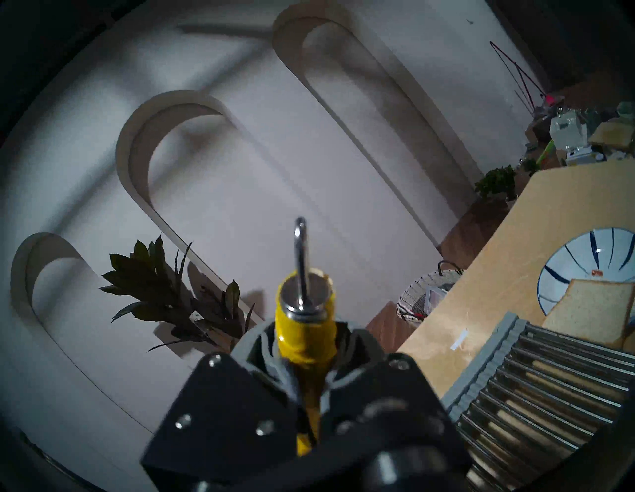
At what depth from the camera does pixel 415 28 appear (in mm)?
1690

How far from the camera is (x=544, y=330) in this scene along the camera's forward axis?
8.89 inches

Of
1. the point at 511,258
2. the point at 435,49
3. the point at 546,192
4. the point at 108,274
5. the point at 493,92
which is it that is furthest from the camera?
the point at 493,92

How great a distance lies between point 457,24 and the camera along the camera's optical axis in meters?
2.051

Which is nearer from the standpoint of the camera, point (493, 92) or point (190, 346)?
point (190, 346)

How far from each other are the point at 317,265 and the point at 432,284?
0.806 metres

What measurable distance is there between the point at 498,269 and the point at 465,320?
0.430ft

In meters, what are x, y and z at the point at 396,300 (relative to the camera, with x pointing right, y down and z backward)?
(0.625, 0.415, -1.759)

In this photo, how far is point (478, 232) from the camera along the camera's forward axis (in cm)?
173.6

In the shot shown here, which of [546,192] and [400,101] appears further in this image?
[400,101]

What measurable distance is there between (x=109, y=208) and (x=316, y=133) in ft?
4.482

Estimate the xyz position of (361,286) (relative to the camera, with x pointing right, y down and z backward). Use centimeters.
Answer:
(38.3, 32.7, -186.5)

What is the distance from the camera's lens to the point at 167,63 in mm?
1317

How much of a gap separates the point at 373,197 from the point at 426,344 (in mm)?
1339

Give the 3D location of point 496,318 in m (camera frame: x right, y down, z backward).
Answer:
(0.313, 0.127, -0.371)

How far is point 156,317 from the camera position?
1.160 meters

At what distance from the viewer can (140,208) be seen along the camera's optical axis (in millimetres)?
1326

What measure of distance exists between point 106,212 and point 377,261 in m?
1.766

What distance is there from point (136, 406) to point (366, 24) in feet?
11.118

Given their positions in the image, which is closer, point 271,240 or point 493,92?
point 271,240

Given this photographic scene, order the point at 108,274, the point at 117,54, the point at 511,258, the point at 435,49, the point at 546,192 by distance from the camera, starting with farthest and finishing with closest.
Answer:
the point at 435,49 → the point at 117,54 → the point at 108,274 → the point at 546,192 → the point at 511,258

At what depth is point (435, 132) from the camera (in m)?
1.946

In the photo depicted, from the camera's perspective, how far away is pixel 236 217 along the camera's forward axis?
64.70 inches
